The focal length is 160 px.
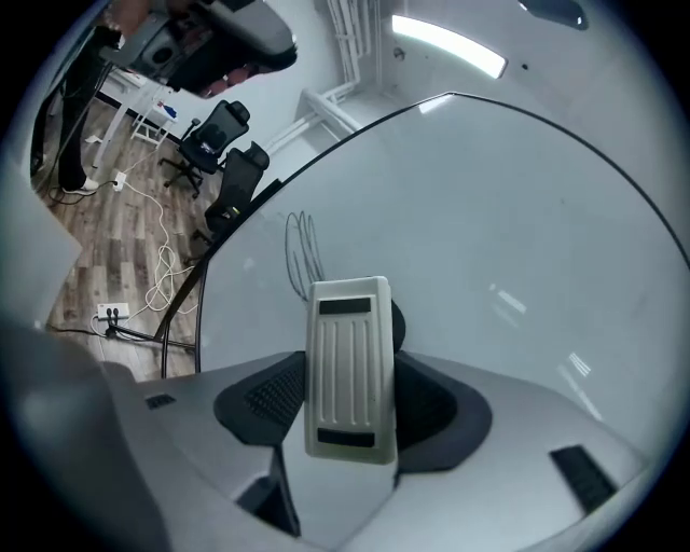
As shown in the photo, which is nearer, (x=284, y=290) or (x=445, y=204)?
(x=445, y=204)

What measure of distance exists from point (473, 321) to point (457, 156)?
224 mm

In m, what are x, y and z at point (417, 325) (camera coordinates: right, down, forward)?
(0.057, 0.041, 0.127)

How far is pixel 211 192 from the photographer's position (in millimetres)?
1689

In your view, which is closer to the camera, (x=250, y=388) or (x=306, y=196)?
(x=250, y=388)

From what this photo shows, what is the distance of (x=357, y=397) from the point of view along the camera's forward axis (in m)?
0.072

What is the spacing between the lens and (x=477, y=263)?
123 mm

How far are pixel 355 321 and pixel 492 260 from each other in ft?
0.434

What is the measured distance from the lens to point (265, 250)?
0.267 meters

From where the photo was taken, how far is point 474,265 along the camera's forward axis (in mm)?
123

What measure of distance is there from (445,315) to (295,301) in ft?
0.526

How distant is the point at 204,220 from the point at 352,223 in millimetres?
2033

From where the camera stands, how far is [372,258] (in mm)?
171

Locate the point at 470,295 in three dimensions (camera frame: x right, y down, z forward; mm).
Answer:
(100, 17, 117)

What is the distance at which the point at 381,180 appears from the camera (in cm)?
21.7

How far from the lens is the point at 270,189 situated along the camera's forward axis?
1.180ft

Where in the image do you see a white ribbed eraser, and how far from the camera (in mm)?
(347, 368), 80 mm

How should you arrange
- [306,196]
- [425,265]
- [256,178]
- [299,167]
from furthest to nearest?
[299,167] → [256,178] → [306,196] → [425,265]
